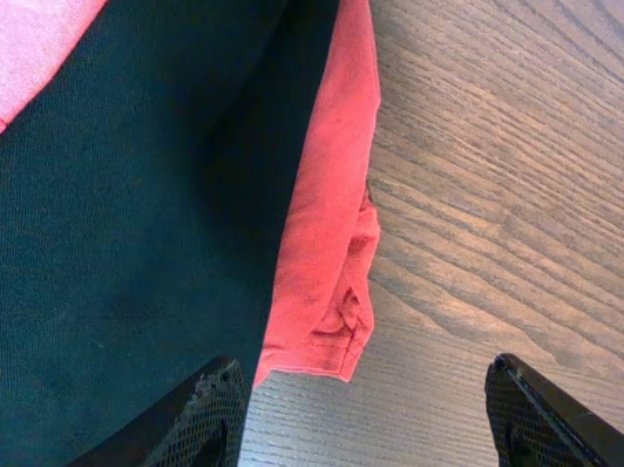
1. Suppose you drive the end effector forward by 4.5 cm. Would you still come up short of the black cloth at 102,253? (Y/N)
Y
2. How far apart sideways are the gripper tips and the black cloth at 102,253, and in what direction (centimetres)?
10.2 cm to the left
